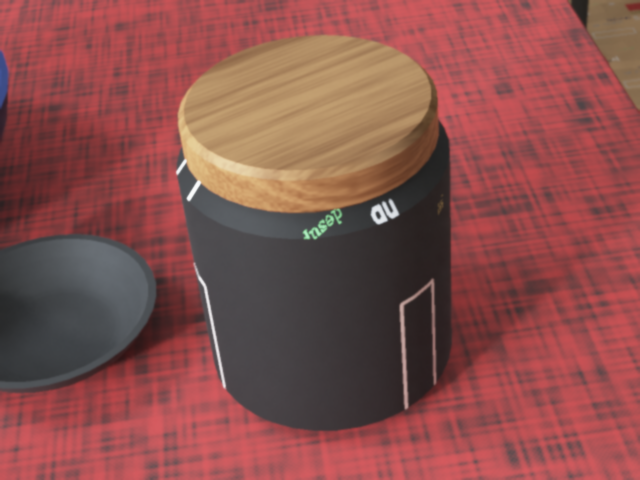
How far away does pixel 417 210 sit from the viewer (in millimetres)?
330

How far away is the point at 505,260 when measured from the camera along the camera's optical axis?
1.441ft

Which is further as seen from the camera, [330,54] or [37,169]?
[37,169]

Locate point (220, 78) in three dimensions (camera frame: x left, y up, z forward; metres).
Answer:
(0.031, 0.050, 0.353)

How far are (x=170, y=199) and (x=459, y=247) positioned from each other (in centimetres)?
12.7

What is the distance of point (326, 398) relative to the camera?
1.188 feet

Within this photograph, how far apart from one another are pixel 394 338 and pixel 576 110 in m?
0.207

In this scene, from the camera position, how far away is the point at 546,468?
36.1 centimetres

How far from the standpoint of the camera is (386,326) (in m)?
0.348

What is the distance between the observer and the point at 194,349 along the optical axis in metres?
0.415

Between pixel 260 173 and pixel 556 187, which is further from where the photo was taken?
pixel 556 187

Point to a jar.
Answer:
[320,228]

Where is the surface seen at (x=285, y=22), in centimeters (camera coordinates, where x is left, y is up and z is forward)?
(1.8, 11.5, 60.0)

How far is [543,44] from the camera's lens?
0.562 m

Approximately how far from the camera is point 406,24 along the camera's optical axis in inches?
23.17

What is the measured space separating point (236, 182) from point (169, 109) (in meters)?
0.234

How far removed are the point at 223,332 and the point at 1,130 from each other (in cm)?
14.6

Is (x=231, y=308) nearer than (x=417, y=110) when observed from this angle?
No
